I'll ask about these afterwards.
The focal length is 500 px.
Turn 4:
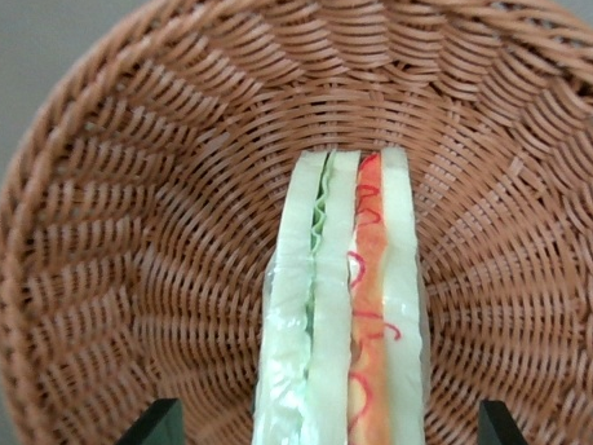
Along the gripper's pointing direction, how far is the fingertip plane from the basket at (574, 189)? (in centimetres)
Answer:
I'd say 6.7 cm.
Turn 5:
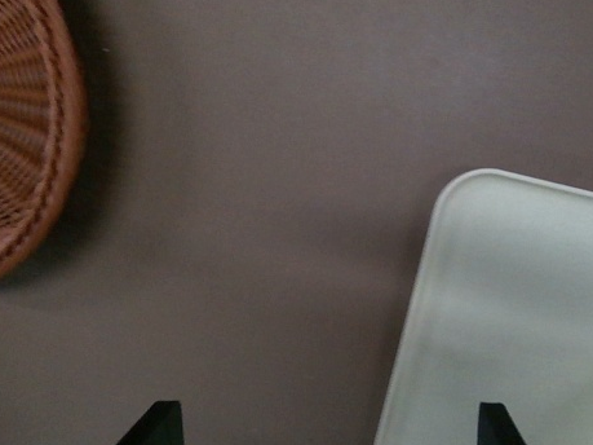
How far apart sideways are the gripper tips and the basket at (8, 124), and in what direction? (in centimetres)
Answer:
That's 25.8 cm to the left.
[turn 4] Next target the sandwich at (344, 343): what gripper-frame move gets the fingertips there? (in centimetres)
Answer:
About 0.4 cm to the right, 2.4 cm up and 0.5 cm back.
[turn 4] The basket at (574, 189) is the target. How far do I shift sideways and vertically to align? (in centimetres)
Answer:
10.1 cm to the right and 6.7 cm up to line up with the basket at (574, 189).
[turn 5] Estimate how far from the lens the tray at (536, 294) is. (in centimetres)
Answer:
The depth is 33.6 cm.
